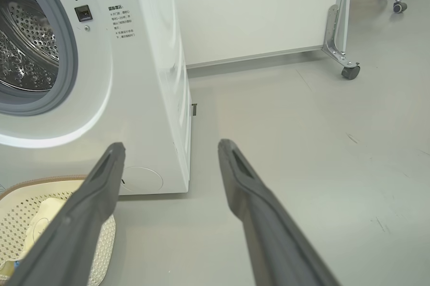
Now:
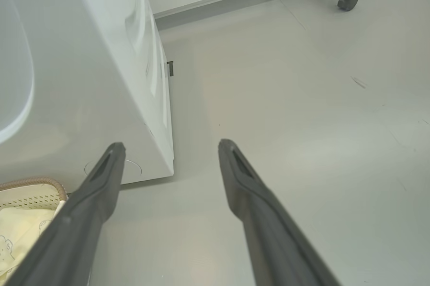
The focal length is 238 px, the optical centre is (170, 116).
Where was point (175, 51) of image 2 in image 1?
[202, 97]
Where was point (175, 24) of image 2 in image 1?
[202, 74]
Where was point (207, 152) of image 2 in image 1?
[217, 179]
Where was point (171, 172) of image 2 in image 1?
[186, 189]
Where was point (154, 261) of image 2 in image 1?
[163, 260]
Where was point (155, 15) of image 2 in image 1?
[188, 65]
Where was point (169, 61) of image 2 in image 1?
[193, 104]
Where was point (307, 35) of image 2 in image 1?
[313, 96]
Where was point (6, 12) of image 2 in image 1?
[103, 58]
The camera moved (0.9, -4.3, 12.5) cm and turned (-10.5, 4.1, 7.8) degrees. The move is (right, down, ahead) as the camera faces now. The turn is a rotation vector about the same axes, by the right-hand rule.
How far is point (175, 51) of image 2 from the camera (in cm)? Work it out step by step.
Same point in image 1: (202, 97)
Lens distortion: small
Corrected for the turn = (202, 97) rotated by (10.5, -4.1, -7.8) degrees = (180, 49)
Shift in x = 180 - 175 = 5 px, too small to triangulate
Depth ~ 79.6 cm
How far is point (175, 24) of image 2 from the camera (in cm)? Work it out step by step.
Same point in image 1: (202, 74)
Lens distortion: small
Corrected for the turn = (202, 74) rotated by (10.5, -4.1, -7.8) degrees = (177, 24)
Shift in x = 177 - 175 = 2 px, too small to triangulate
Depth ~ 92.2 cm
